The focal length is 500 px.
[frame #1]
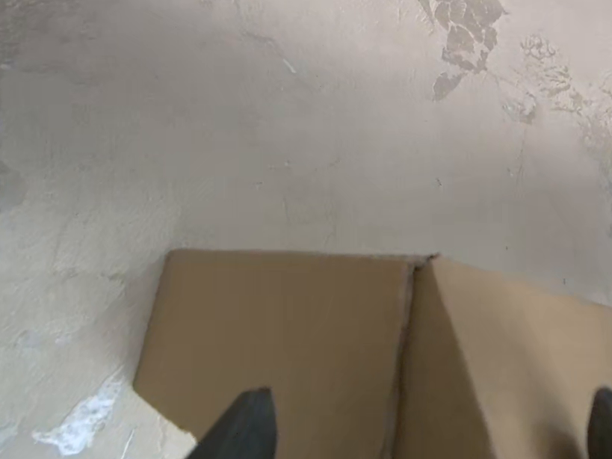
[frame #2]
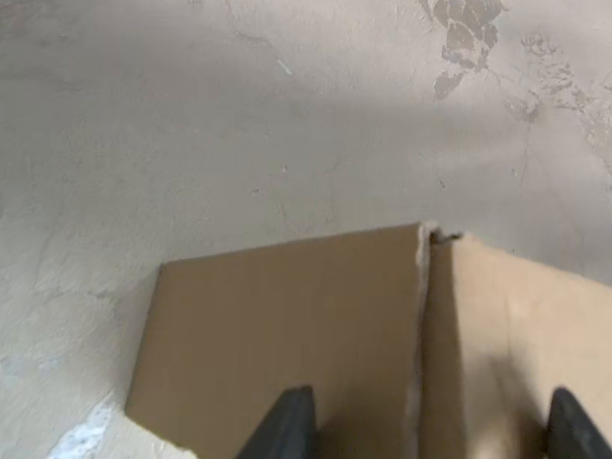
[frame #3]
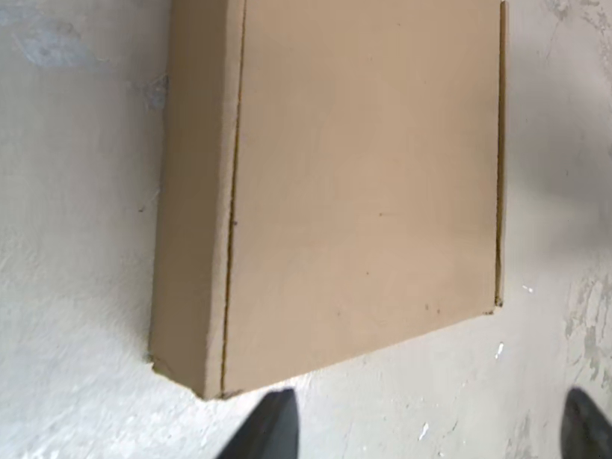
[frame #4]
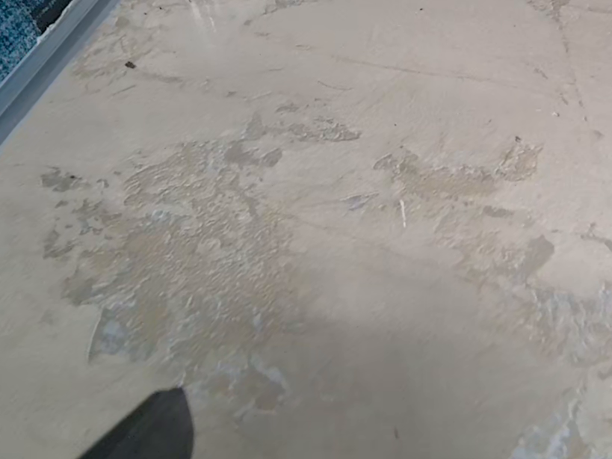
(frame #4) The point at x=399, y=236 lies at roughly 200 millimeters from the camera.
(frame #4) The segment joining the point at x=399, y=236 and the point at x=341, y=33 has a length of 123 millimeters.
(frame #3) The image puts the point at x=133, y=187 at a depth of 200 millimeters.
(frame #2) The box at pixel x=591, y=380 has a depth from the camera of 108 millimeters.
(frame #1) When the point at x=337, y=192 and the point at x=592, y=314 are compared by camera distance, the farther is the point at x=337, y=192.
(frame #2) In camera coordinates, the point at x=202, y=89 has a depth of 230 millimeters.
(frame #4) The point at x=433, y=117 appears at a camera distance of 226 millimeters.
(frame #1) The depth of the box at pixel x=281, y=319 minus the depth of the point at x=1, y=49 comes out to -63 millimeters.
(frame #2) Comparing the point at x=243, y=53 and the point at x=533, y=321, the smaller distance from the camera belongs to the point at x=533, y=321.
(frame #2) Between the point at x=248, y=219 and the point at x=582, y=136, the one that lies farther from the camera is the point at x=582, y=136.
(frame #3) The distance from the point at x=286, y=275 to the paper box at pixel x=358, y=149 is 49 millimeters.
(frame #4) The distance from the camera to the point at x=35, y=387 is 201 millimeters.
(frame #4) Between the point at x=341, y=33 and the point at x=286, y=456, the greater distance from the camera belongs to the point at x=341, y=33.
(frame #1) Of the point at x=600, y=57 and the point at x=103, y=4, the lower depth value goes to the point at x=103, y=4.
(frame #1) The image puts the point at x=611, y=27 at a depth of 463 millimeters.
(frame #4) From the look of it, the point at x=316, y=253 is 204 millimeters from the camera.
